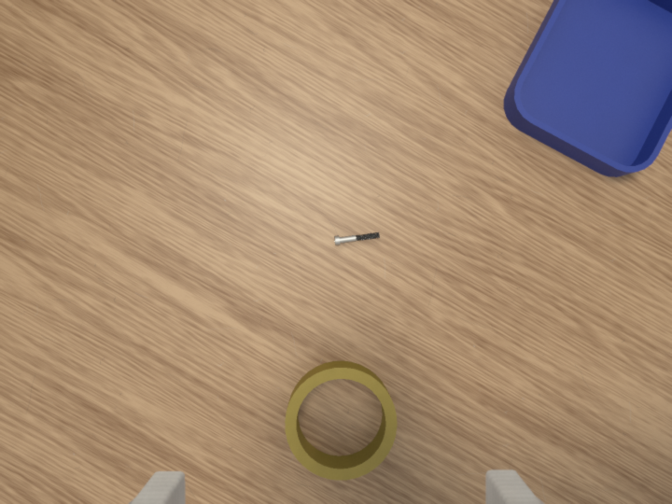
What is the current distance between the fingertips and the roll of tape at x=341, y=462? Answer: From the fingertips, the distance to the roll of tape at x=341, y=462 comes to 11.6 inches.
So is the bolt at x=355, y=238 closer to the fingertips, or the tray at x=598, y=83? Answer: The fingertips lie closer to one of the bolt at x=355, y=238 and the tray at x=598, y=83: the bolt.
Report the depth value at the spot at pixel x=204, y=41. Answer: The spot at pixel x=204, y=41 sits 15.3 inches from the camera.
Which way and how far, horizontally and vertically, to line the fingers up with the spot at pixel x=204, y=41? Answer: The planar move that aligns the end effector with the spot at pixel x=204, y=41 is 4.6 inches left and 9.6 inches up.
